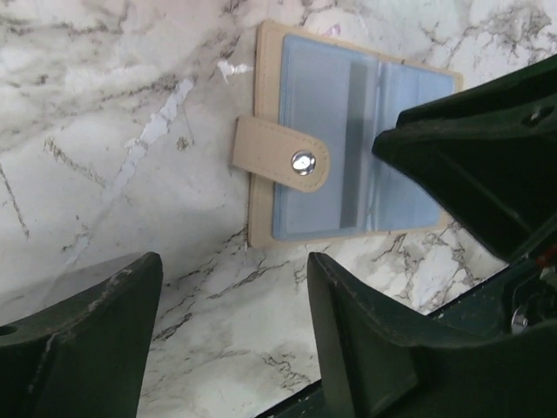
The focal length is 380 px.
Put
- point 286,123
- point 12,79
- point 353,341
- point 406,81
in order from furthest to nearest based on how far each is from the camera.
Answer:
point 406,81 → point 286,123 → point 12,79 → point 353,341

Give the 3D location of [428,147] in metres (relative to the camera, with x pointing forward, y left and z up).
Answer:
(0.168, -0.065, 0.027)

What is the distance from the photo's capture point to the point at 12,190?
4.76 inches

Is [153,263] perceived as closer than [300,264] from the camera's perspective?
Yes

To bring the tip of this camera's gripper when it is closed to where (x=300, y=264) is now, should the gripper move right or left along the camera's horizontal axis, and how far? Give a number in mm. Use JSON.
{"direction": "right", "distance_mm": 29}

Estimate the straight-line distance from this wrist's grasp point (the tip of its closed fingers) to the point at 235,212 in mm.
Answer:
32

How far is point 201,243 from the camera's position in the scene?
166 mm

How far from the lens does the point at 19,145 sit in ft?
0.396

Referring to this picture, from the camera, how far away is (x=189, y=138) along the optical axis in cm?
15.6

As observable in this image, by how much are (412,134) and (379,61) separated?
0.226 feet

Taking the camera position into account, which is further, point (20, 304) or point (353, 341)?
point (20, 304)

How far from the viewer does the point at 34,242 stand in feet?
0.416

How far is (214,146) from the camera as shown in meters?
0.164

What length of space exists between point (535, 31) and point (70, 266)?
385mm

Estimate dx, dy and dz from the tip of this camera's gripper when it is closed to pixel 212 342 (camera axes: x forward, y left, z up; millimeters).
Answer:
(29, 14, -43)

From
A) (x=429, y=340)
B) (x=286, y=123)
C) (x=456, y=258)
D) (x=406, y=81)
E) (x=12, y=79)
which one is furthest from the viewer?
(x=456, y=258)

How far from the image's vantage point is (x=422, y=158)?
17.5 centimetres

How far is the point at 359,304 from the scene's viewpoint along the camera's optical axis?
0.093 m

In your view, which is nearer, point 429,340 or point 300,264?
point 429,340

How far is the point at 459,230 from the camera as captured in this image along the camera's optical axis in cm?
29.5

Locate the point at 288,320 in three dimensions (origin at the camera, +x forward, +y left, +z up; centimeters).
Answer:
(20.3, -0.5, -6.0)

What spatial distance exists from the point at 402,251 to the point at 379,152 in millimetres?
91

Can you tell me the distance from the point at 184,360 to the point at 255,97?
12.5 cm

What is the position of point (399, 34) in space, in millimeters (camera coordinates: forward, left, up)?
(226, -71, 102)

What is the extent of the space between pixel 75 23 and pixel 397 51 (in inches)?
6.88

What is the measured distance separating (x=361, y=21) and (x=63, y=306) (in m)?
0.198

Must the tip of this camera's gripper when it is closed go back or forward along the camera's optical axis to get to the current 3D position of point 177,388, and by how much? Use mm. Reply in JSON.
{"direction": "forward", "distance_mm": 21}
